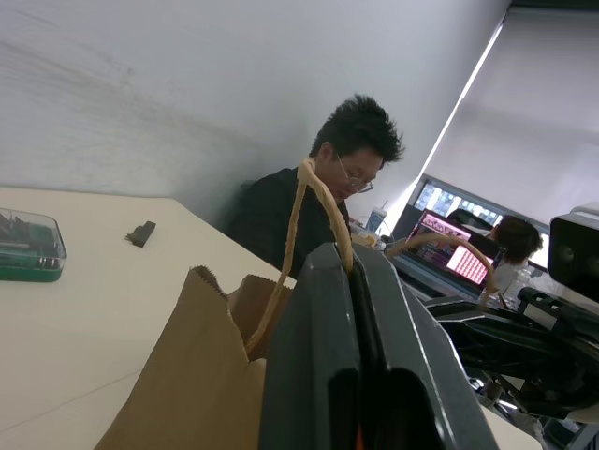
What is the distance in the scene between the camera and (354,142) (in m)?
0.93

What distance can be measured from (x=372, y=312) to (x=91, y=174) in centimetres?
79.3

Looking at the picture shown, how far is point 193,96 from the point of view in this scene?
32.69 inches

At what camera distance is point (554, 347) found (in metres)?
0.16

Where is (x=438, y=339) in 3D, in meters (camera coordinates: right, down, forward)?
(0.024, 0.019, 0.063)

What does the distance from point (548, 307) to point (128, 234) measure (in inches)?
22.54

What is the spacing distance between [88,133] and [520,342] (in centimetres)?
74.6

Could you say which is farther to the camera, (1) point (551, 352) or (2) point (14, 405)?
(2) point (14, 405)

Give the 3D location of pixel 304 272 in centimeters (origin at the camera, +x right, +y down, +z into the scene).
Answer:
(0.1, 0.9, 7.5)

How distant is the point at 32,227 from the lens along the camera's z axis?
1.484 ft

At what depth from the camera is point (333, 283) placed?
6.9 cm

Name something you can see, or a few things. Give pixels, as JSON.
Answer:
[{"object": "white roller blind", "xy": [533, 104]}, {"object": "lit laptop screen", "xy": [457, 249]}]

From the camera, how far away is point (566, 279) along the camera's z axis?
0.18 metres

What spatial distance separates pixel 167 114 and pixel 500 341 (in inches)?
31.43

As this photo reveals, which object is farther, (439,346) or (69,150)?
(69,150)

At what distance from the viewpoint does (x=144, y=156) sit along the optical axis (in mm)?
807

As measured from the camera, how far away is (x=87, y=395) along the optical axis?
0.30 meters

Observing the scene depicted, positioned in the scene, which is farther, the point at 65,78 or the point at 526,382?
the point at 65,78
